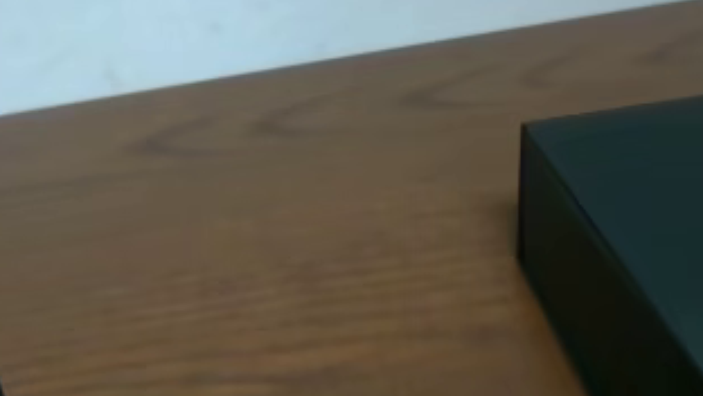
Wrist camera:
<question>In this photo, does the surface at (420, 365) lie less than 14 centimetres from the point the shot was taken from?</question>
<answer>no</answer>
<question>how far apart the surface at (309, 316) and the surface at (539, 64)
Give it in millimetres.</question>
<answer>approx. 313 millimetres</answer>
